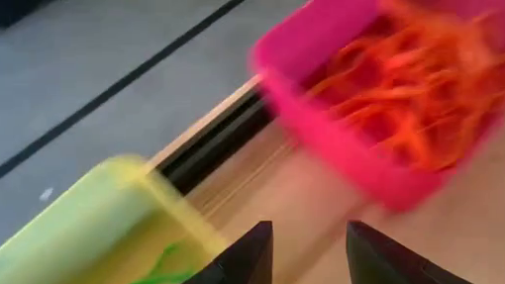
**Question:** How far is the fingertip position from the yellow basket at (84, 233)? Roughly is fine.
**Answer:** 0.13 m

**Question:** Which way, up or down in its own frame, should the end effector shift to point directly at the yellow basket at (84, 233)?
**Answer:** down

